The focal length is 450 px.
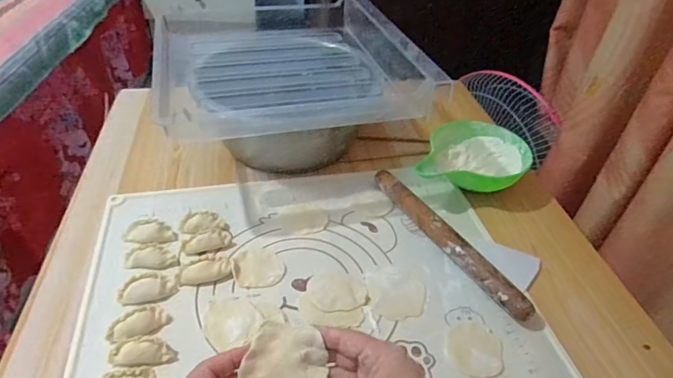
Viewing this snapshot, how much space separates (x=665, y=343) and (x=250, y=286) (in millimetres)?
469

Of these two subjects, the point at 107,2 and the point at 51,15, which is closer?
the point at 51,15

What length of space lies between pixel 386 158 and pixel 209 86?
296mm

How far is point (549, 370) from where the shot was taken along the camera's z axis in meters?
0.465

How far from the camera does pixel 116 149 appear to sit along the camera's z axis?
0.719m

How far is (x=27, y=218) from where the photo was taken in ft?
3.367

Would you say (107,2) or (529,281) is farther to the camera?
(107,2)

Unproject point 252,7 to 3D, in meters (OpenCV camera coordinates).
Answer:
(-0.335, -0.726, 1.822)

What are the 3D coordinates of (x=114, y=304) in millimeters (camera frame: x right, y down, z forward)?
(-245, 127, 501)

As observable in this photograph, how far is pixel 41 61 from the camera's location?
3.669 feet

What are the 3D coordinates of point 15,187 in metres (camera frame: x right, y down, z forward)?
(-0.706, -0.002, 1.000)

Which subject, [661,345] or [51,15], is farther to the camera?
[51,15]

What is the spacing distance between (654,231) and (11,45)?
1373 millimetres

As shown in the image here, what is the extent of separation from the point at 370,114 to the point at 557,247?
306 millimetres

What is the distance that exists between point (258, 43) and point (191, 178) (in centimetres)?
28.0

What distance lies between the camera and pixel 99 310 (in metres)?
0.494

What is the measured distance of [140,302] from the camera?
1.626 feet

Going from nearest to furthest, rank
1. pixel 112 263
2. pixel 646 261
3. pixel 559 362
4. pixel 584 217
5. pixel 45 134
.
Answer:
pixel 559 362 → pixel 112 263 → pixel 646 261 → pixel 584 217 → pixel 45 134

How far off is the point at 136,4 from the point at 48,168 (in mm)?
885

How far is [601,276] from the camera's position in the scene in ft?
1.876

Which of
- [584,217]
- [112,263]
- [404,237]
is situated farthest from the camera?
[584,217]

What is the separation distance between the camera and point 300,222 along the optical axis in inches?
24.15

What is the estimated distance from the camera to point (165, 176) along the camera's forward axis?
2.216ft
